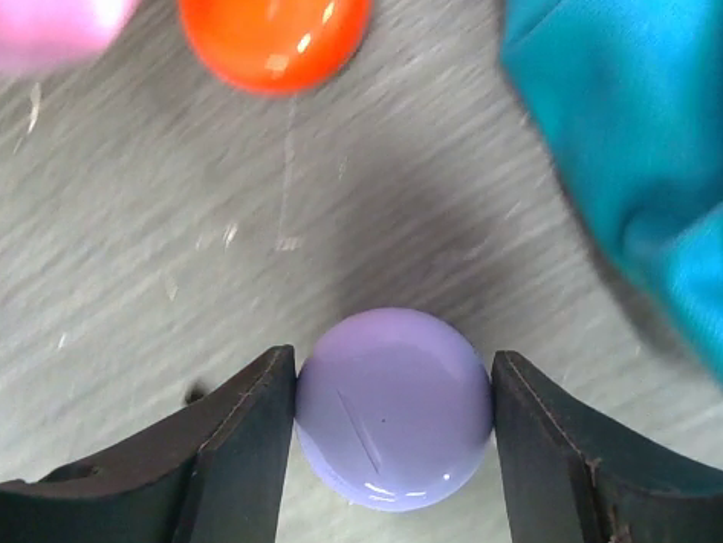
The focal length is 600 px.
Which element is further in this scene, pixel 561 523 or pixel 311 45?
pixel 311 45

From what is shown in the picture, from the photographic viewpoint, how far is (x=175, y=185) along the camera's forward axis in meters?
0.180

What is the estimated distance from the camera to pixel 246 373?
5.05 inches

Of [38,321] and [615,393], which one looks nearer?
[615,393]

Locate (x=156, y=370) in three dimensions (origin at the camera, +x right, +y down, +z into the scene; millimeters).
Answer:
(-63, 31, 189)

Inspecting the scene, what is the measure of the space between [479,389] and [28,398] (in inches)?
5.99

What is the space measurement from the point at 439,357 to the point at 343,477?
36 mm

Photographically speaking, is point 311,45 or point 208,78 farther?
point 208,78

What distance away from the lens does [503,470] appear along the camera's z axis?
13.2 cm

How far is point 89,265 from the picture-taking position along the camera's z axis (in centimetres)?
19.0

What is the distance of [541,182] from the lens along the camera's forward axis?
0.155m

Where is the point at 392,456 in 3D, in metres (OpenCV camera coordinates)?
(0.007, 0.042, 0.136)

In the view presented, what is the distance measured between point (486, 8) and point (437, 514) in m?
0.140

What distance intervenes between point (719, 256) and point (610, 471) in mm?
60

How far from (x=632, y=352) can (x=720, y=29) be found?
0.080 meters

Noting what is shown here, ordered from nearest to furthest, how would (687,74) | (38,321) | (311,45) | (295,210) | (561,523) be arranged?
(561,523), (687,74), (311,45), (295,210), (38,321)

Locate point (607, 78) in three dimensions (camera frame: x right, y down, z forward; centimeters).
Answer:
(5.2, -4.1, 12.5)

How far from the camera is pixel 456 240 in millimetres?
162

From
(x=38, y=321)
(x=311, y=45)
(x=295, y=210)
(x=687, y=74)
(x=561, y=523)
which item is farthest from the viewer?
(x=38, y=321)

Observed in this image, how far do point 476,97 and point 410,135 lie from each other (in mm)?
20

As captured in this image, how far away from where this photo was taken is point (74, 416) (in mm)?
199

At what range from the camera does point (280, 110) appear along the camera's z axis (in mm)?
169

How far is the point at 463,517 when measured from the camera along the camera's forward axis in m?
0.171
